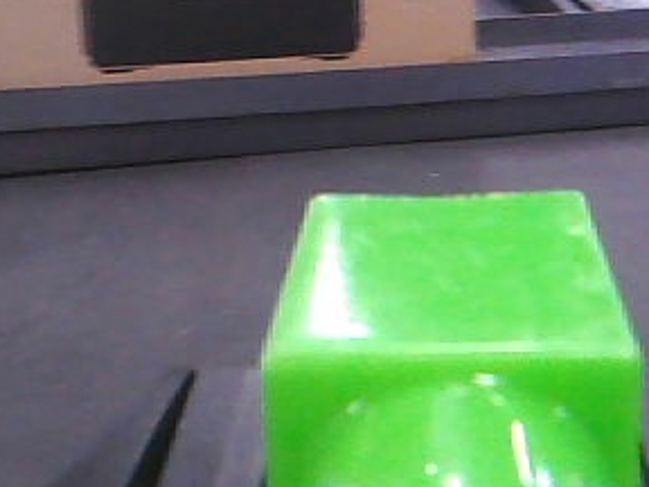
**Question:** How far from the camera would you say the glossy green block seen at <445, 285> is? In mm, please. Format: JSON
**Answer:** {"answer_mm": 103}

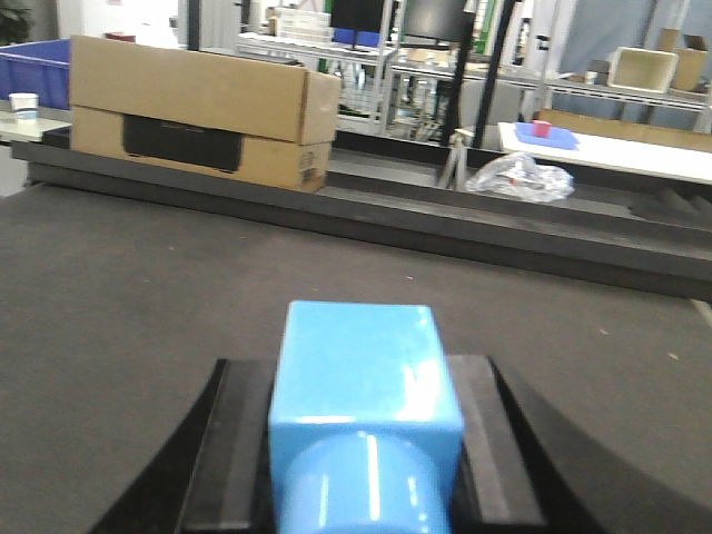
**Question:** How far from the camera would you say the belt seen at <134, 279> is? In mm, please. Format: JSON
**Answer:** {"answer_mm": 801}

